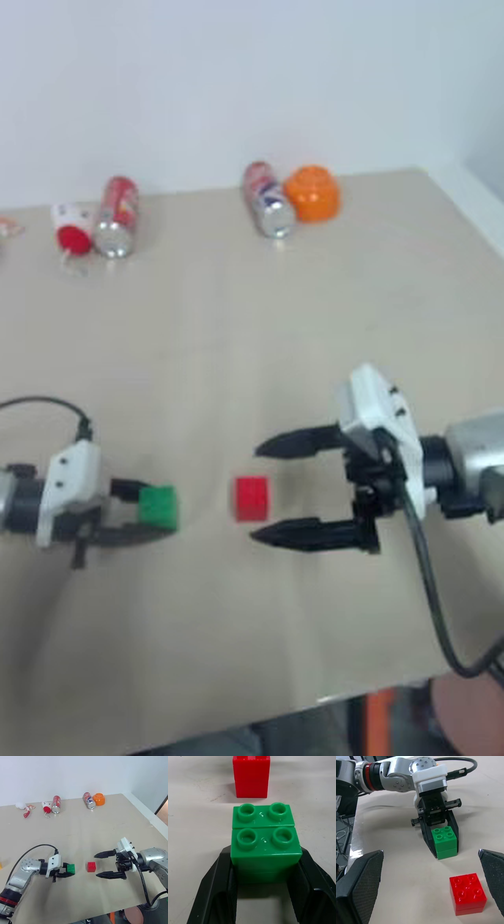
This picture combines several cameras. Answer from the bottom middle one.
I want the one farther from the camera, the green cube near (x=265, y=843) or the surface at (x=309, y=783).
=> The surface at (x=309, y=783), it's more distant.
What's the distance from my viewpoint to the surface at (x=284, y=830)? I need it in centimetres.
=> Looks like 7.0cm.
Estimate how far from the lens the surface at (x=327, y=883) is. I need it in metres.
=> Depth: 0.063m.
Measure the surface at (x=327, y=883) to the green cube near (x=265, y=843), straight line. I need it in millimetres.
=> ~33mm
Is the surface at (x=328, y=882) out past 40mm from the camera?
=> yes
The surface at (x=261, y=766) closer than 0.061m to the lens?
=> no
